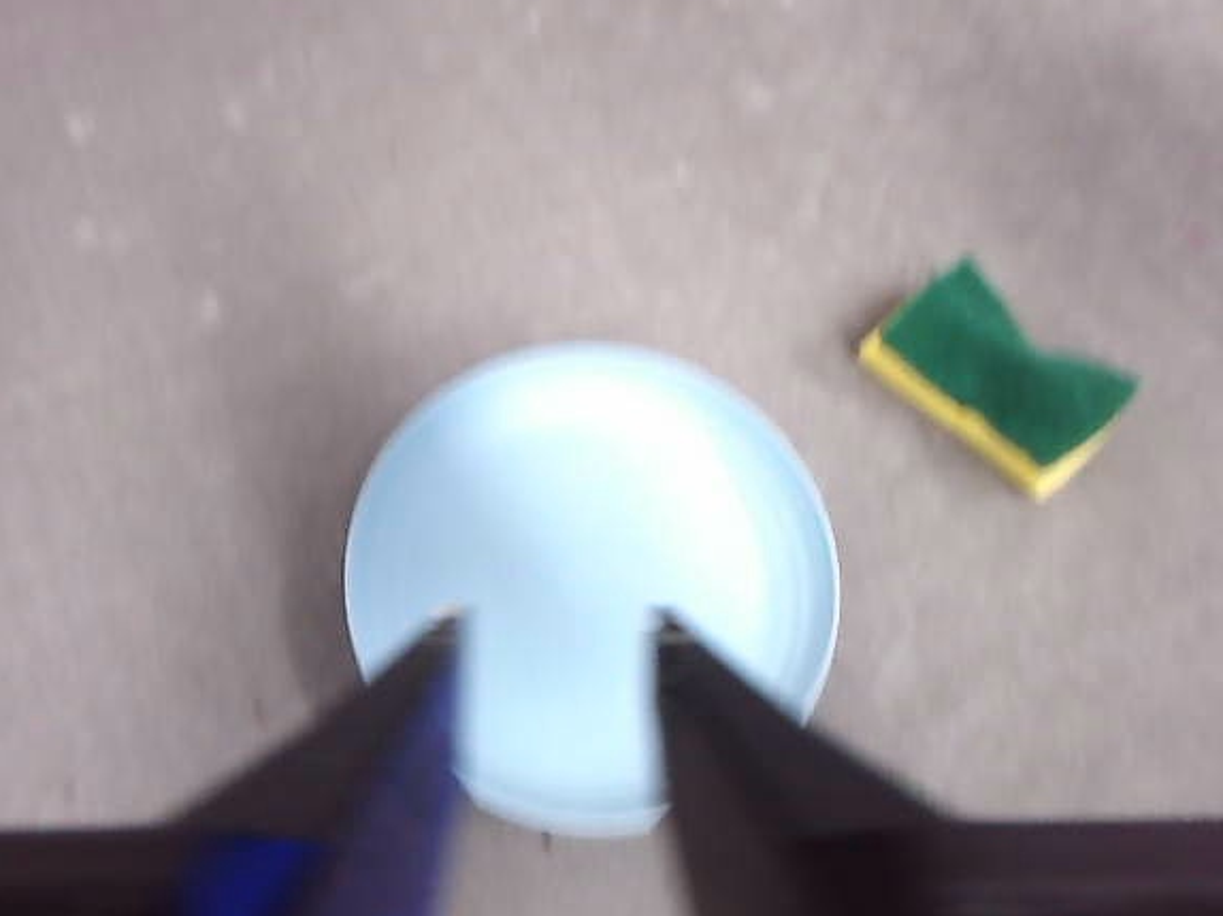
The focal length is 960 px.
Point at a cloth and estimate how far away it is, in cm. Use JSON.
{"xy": [1002, 375], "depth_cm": 43.4}
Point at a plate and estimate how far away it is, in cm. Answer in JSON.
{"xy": [591, 571], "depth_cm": 41.3}
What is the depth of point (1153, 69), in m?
0.577
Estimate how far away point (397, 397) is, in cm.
45.7
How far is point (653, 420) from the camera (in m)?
0.442
